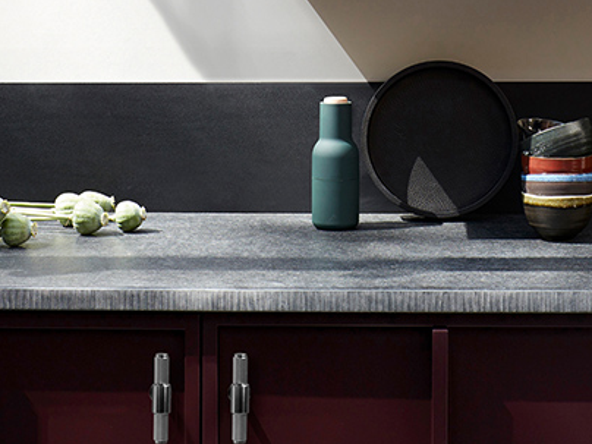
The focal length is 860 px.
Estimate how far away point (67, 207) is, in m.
1.836
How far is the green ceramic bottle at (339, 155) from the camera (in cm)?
183.5
